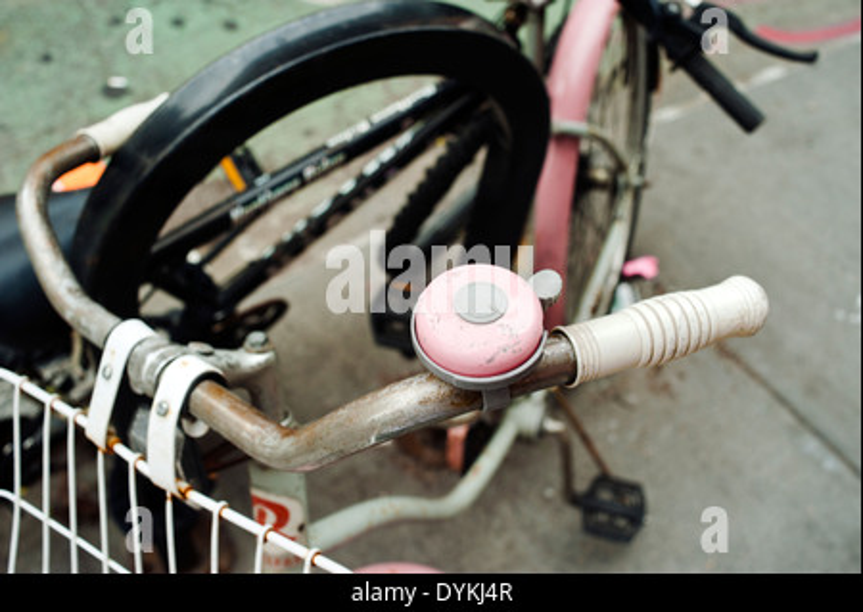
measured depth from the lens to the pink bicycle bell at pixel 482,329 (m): 0.595
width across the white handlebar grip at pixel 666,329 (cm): 3.6
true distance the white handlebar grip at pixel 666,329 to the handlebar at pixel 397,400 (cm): 15.4
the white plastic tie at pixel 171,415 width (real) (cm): 1.6
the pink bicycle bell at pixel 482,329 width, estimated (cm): 7.2
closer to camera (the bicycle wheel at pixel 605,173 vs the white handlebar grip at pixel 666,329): white handlebar grip
